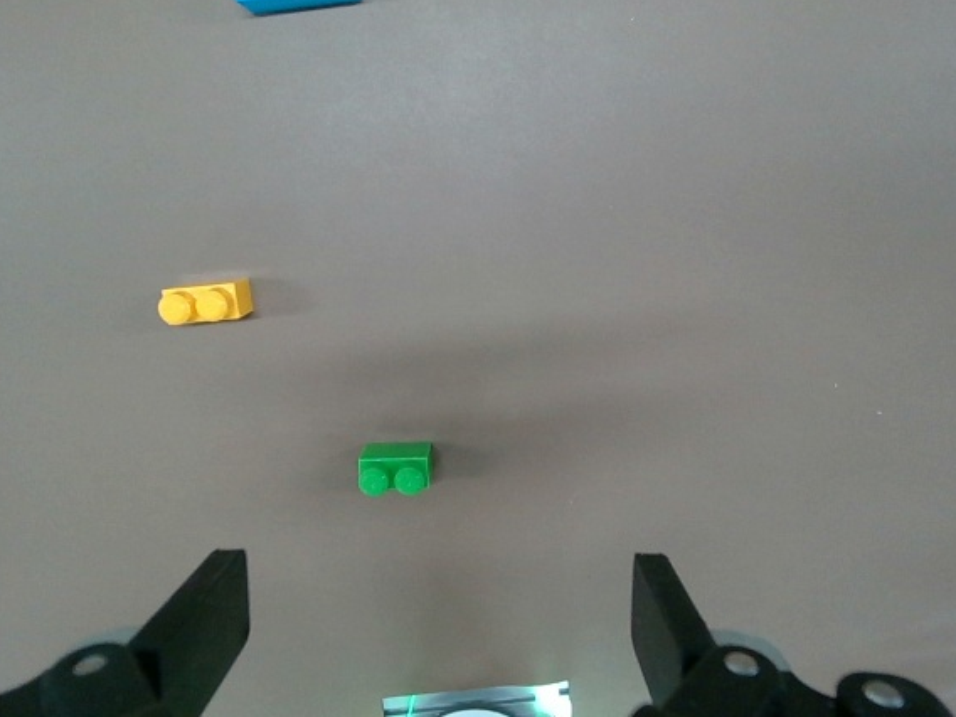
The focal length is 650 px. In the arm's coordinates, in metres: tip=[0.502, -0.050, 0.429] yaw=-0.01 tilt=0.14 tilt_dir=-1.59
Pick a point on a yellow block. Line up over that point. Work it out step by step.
Yellow block: at (223, 300)
Going straight down, the gripper lands at: (473, 279)
Gap right in the image ~ -0.206 m
Gap up in the image ~ -0.004 m
Image right, in the arm's axes = (cos(yaw), sin(yaw)) = (cos(-0.01), sin(-0.01)) = (1.000, -0.010)
Image up, in the arm's axes = (-sin(yaw), cos(yaw)) = (0.010, 1.000)
Move = gap right * image right + gap up * image up = -0.206 * (1.000, -0.010) + (-0.004) * (0.010, 1.000) = (-0.206, -0.002) m
Target = tip + move = (0.502, -0.050) + (-0.206, -0.002) = (0.296, -0.052) m
Distance to move = sqrt((-0.206)**2 + (-0.002)**2) = 0.206 m
Already lined up (within 0.02 m)? 0.206 >= 0.02, so no
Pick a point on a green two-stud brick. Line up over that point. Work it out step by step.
Green two-stud brick: at (399, 465)
Going straight down, the gripper lands at: (473, 279)
Gap right in the image ~ -0.068 m
Gap up in the image ~ -0.157 m
Image right, in the arm's axes = (cos(yaw), sin(yaw)) = (cos(-0.01), sin(-0.01)) = (1.000, -0.010)
Image up, in the arm's axes = (-sin(yaw), cos(yaw)) = (0.010, 1.000)
Move = gap right * image right + gap up * image up = -0.068 * (1.000, -0.010) + (-0.157) * (0.010, 1.000) = (-0.070, -0.156) m
Target = tip + move = (0.502, -0.050) + (-0.070, -0.156) = (0.432, -0.206) m
Distance to move = sqrt((-0.070)**2 + (-0.156)**2) = 0.171 m
Already lined up (within 0.02 m)? 0.171 >= 0.02, so no
